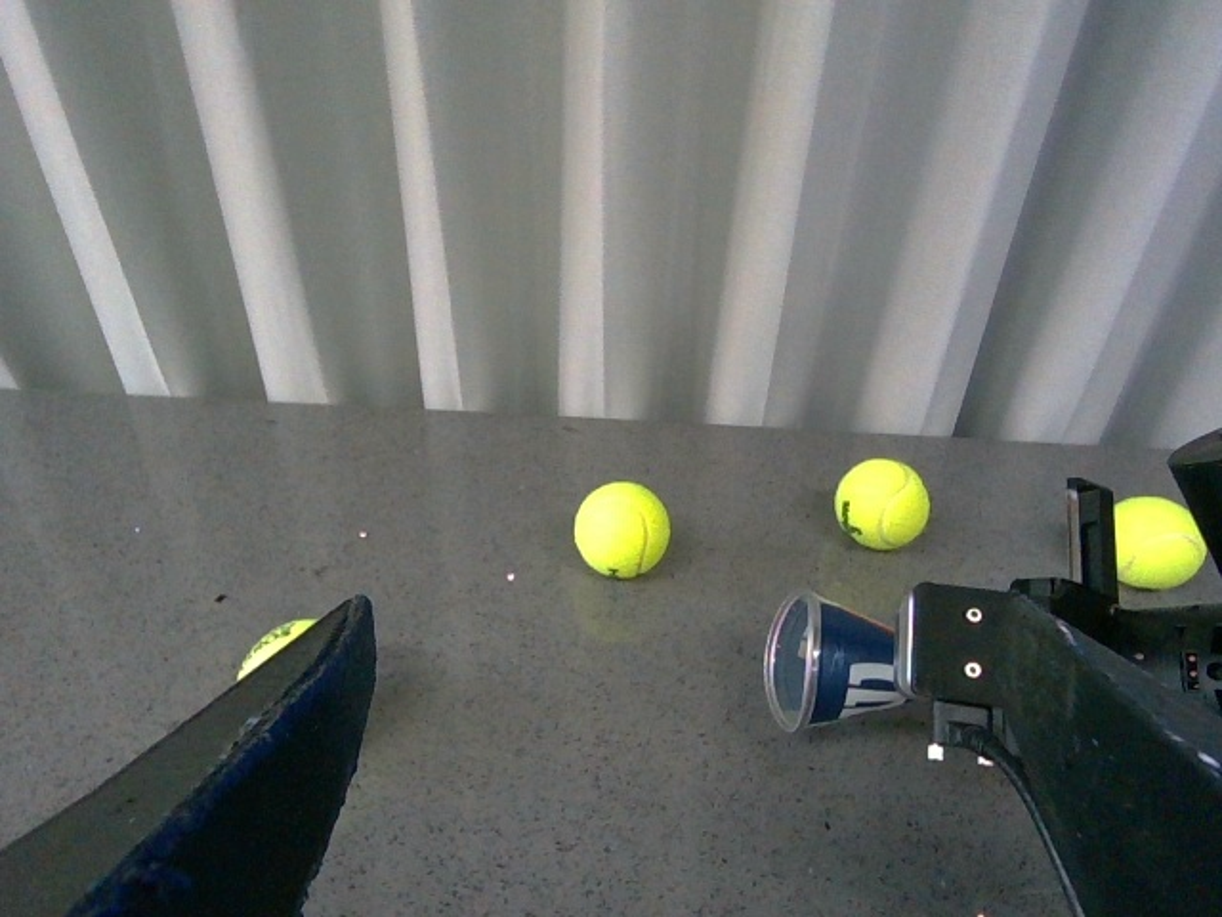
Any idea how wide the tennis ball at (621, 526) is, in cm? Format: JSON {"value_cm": 6.6}
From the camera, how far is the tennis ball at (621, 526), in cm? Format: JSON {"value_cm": 52.2}
